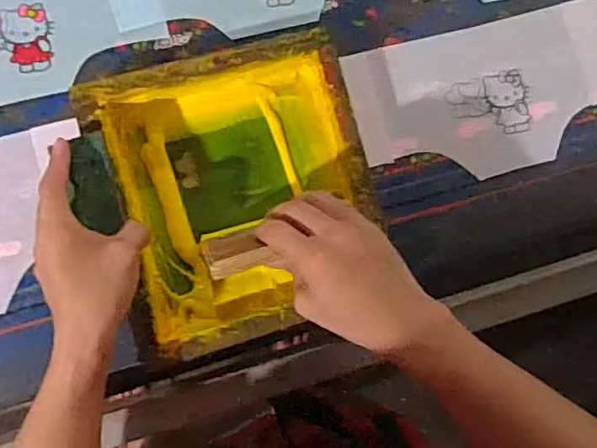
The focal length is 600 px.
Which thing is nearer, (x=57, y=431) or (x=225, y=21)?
(x=57, y=431)

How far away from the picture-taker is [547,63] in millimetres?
595

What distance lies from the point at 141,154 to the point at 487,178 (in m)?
0.330

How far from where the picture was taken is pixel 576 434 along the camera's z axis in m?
0.410

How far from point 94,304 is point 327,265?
165 millimetres

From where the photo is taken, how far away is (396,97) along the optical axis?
0.581 meters

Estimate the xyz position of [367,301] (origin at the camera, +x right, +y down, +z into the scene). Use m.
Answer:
(0.048, 0.054, 0.419)

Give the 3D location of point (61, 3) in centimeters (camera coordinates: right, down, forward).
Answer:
(-21.9, -20.3, 55.3)

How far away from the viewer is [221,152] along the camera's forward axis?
21.88 inches

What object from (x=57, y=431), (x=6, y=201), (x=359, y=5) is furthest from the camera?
(x=359, y=5)

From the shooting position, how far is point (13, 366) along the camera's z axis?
0.527 m

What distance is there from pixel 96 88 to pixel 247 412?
1.033 feet

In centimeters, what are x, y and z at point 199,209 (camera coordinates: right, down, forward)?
(-9.0, -1.4, 55.0)

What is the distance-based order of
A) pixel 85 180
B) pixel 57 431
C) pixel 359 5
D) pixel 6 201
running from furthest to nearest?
pixel 359 5
pixel 6 201
pixel 85 180
pixel 57 431

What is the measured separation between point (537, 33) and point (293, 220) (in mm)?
345

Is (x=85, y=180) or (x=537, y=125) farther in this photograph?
(x=537, y=125)

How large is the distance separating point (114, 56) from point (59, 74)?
5.2cm

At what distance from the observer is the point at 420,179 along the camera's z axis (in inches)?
22.65

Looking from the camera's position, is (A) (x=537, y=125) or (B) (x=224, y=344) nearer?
(B) (x=224, y=344)

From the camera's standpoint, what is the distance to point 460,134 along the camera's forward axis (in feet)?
1.921

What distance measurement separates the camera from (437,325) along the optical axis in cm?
43.1

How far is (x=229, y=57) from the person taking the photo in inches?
20.68

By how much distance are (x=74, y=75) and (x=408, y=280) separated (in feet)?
1.163
